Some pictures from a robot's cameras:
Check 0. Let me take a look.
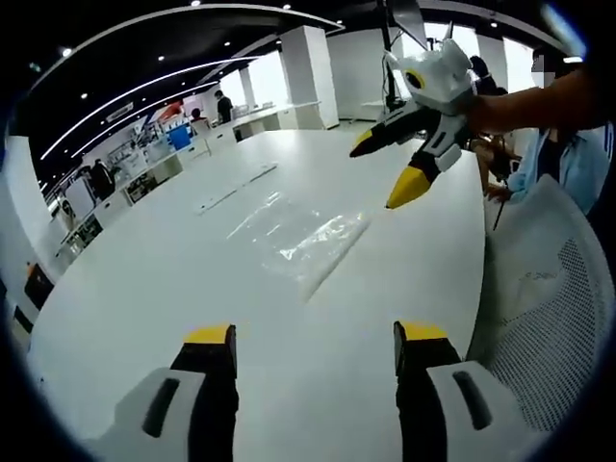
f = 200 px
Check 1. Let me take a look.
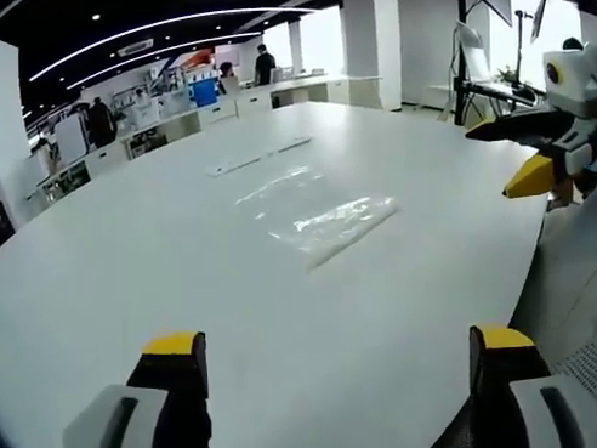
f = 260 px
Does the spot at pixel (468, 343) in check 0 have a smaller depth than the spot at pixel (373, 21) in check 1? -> yes
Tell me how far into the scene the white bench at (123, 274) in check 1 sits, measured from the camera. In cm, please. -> 31.9 cm
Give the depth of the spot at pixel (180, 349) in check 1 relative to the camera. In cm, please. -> 8.2 cm
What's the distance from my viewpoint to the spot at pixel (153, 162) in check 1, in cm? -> 80.6 cm
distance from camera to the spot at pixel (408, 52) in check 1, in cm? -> 354.8 cm
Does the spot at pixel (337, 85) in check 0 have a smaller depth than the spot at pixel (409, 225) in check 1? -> no
